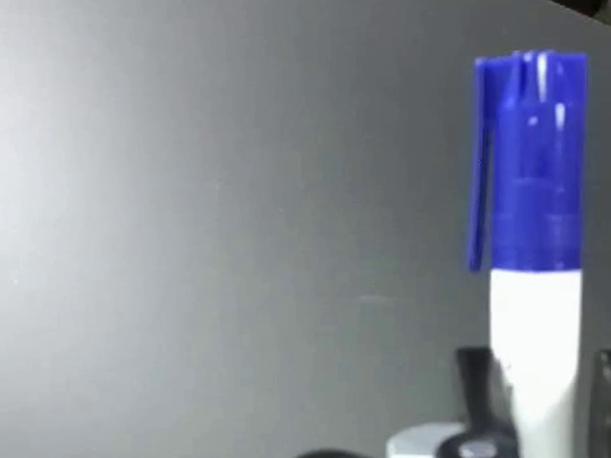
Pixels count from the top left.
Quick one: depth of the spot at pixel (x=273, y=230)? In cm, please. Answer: 36.6cm
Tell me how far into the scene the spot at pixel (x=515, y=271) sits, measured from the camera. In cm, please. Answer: 16.1cm
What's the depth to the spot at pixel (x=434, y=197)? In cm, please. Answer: 37.1cm
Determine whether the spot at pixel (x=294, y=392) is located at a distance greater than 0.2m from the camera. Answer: yep
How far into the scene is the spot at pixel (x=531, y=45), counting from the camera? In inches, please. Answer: 16.6in
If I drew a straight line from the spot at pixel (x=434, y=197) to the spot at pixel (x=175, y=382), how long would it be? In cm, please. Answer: 12.5cm
